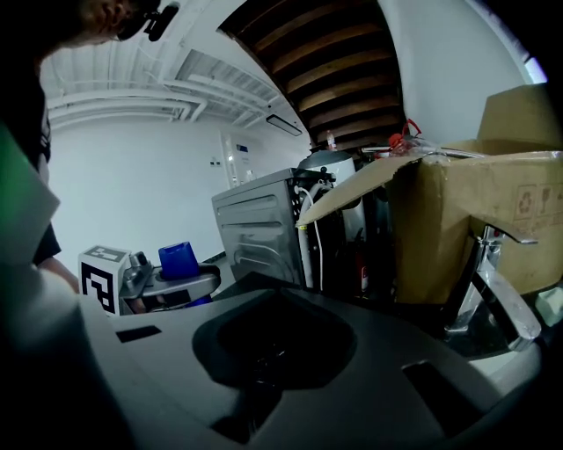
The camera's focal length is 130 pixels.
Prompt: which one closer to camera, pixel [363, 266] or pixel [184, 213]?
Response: Pixel [363, 266]

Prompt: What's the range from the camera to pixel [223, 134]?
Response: 2.0 metres

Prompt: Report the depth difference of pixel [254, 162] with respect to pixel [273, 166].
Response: -0.4 metres

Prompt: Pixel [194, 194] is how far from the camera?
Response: 1.7 metres

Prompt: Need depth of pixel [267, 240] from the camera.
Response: 0.5 metres

